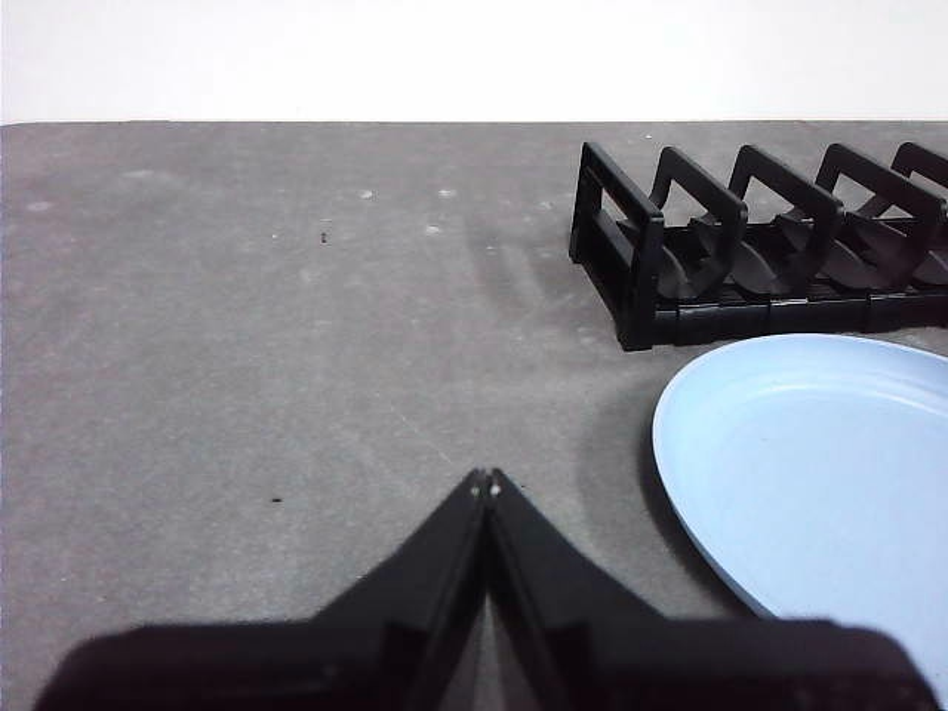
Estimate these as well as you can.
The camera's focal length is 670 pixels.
Ignoring left-right and up-down, how far ahead of the fingers along the tool axis is the blue plate at column 802, row 445? Round it.

0.16 m

How far is the blue plate at column 802, row 445 laterally from where the fingertips are? Round it.

Right by 0.14 m

